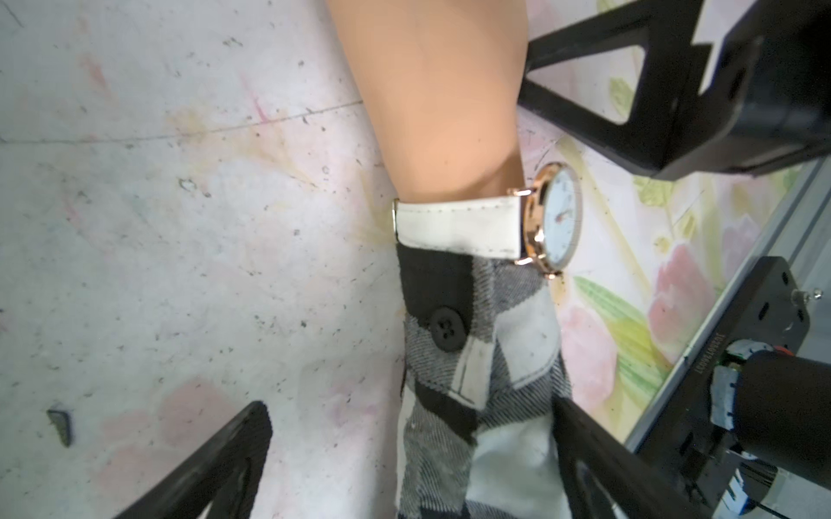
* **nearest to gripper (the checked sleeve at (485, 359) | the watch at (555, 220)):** the checked sleeve
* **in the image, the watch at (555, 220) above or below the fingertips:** above
